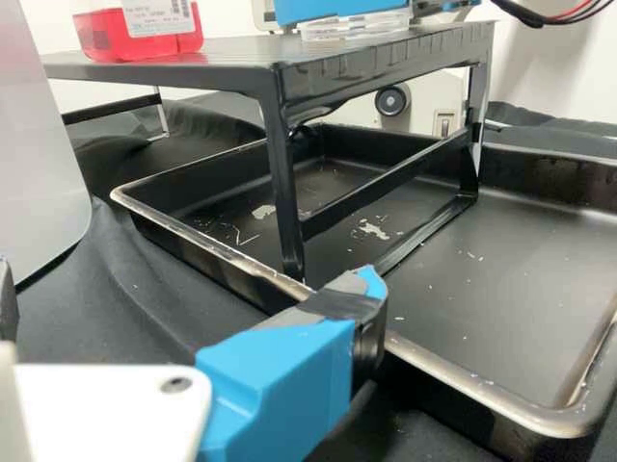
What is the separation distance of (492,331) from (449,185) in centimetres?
21.8

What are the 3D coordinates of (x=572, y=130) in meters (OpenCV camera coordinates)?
(0.344, -0.132, 0.566)

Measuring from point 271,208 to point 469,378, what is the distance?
293mm

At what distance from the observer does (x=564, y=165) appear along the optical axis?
0.364m

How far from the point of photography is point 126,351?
25.8cm

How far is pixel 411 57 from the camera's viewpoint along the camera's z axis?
0.262 meters

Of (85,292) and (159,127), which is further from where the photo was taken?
(159,127)

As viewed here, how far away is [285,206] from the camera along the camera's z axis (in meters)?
0.221

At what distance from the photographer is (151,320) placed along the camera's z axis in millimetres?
258

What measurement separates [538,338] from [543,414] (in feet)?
0.348

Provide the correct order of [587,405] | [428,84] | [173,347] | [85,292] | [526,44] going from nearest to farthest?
[587,405] → [173,347] → [85,292] → [428,84] → [526,44]

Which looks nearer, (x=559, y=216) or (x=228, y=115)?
(x=559, y=216)

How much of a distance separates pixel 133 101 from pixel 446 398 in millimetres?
694

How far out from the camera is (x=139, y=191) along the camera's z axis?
39.6 cm

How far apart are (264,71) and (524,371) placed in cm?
19.5

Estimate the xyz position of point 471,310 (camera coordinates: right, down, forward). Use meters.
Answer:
(0.102, 0.048, 0.267)

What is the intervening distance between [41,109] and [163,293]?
18.3cm

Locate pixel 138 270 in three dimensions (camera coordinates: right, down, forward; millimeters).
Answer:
(-116, 27, 299)

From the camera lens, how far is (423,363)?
175 mm

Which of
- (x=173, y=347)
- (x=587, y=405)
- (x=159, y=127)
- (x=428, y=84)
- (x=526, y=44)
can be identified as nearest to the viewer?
(x=587, y=405)

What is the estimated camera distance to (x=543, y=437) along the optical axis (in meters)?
0.147

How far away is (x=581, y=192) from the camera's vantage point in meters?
0.361

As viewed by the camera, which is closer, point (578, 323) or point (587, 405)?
point (587, 405)
